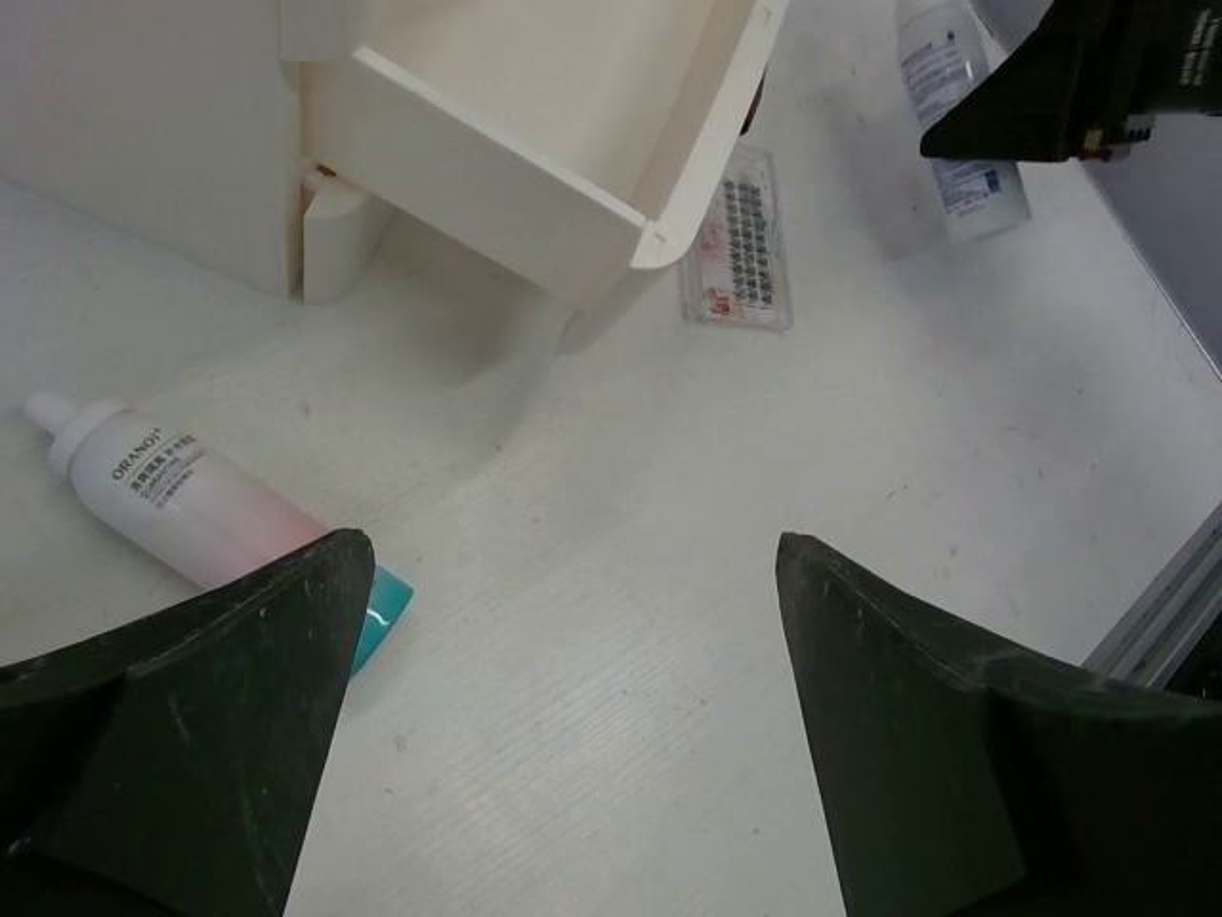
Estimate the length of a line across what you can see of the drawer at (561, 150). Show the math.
Real size ≈ 14.9 cm
Opposite edges: (306, 150), (730, 150)
Apparent size = 730 - 306 = 424 px
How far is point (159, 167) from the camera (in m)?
0.271
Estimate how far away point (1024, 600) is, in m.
0.456
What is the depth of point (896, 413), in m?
0.457
